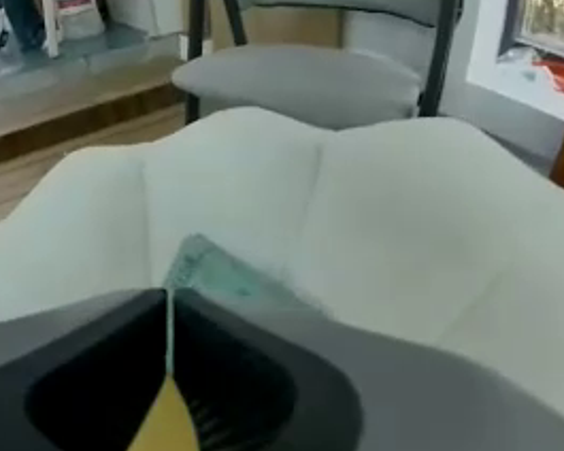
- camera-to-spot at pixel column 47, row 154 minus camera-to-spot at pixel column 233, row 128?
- The front-to-back separation from the spot at pixel column 233, row 128 back to the spot at pixel column 47, row 154 is 469 millimetres.
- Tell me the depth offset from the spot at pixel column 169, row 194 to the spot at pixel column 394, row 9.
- Measured from the camera, the spot at pixel column 394, row 9 sits behind the spot at pixel column 169, row 194 by 183 millimetres.
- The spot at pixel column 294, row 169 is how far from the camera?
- In camera coordinates, the spot at pixel column 294, row 169 has a depth of 397 millimetres.
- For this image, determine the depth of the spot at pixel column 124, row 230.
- The spot at pixel column 124, row 230 appears at a camera distance of 412 millimetres.
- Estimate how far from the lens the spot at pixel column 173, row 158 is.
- The depth at the spot at pixel column 173, row 158 is 422 millimetres.
